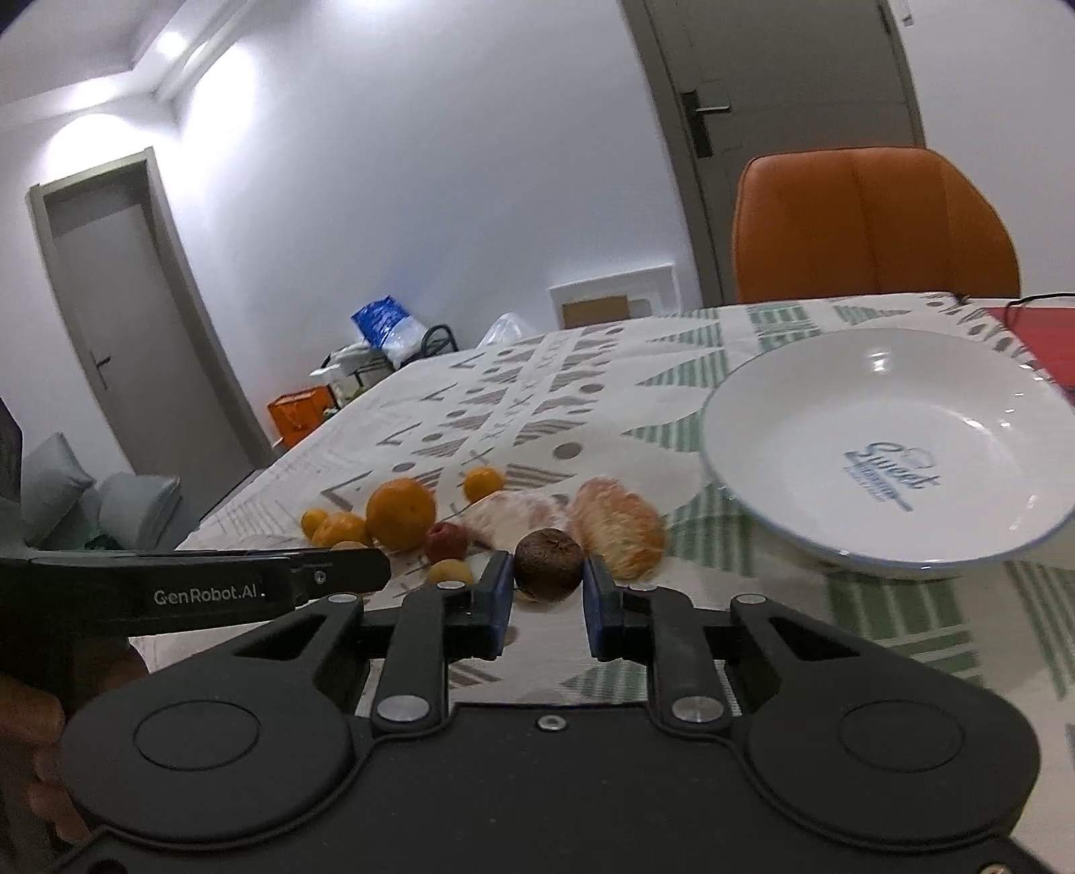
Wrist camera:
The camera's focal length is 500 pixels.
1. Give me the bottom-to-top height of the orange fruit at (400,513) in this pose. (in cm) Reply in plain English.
In this pose, the height of the orange fruit at (400,513) is 3.3 cm.
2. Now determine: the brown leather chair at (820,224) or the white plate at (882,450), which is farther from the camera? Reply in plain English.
Of the pair the brown leather chair at (820,224) and the white plate at (882,450), the one farther out is the brown leather chair.
